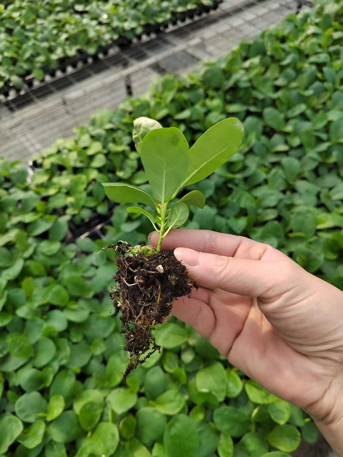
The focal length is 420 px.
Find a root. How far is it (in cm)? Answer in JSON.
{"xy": [146, 297], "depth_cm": 21.6}
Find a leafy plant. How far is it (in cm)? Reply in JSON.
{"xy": [174, 169], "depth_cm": 20.9}
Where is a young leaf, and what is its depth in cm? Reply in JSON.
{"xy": [164, 161], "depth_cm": 20.5}
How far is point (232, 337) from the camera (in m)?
0.270
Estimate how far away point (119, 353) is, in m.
0.295
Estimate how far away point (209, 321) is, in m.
0.275
